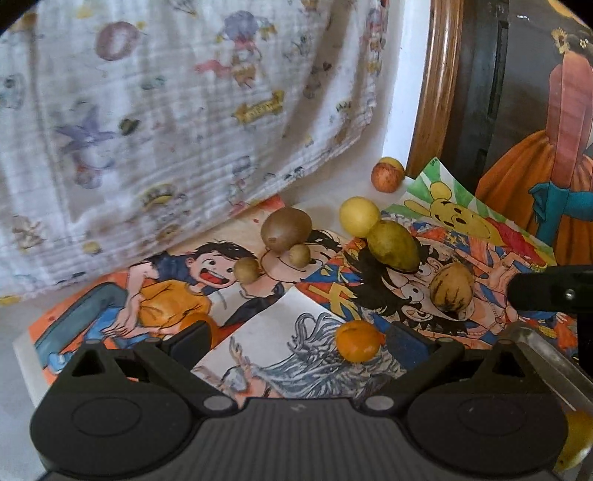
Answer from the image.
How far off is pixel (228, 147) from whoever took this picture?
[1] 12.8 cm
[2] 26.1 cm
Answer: 2
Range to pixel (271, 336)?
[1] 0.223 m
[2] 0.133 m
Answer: 1
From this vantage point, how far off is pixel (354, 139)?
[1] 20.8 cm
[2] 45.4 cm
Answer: 2
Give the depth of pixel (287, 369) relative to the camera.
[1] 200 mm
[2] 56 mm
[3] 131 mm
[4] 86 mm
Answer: 1
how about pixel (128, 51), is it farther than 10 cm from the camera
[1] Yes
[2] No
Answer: 1
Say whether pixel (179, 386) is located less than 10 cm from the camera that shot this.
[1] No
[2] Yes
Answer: 2
